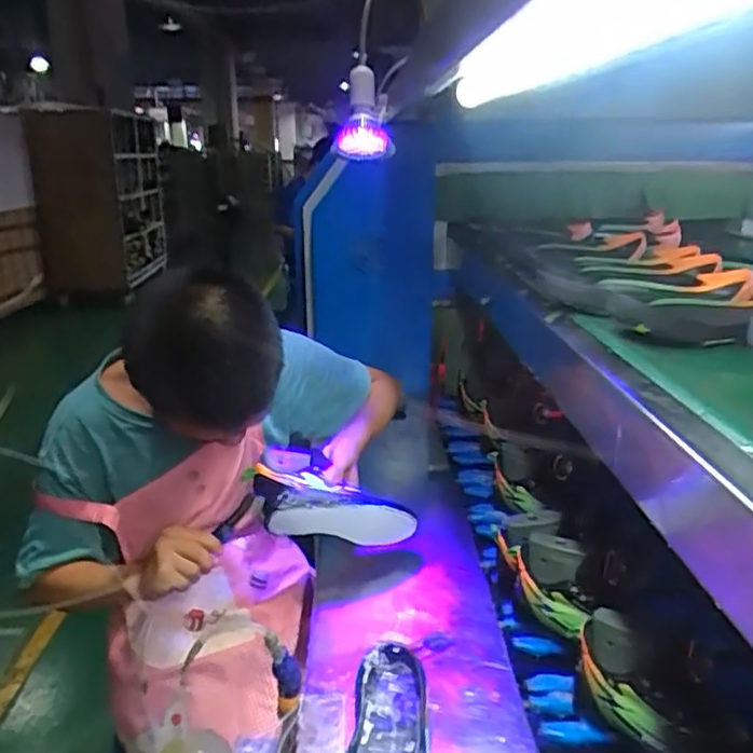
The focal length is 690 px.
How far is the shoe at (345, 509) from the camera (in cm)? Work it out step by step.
Opposite edges: (254, 490), (417, 524)
Real size parallel to the image plane: about 23.4 cm
Apparent size = sqrt((417 - 254)^2 + (524 - 490)^2) = 167 px
Distance from the camera = focal length * real size / apparent size = 690 * 23.4 / 167 = 96.7 cm
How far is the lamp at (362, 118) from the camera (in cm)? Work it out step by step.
Opposite edges: (357, 64), (384, 158)
Real size parallel to the image plane: about 13.6 cm
Apparent size = sqrt((384 - 357)^2 + (158 - 64)^2) = 98 px
Distance from the camera = focal length * real size / apparent size = 690 * 13.6 / 98 = 95.8 cm
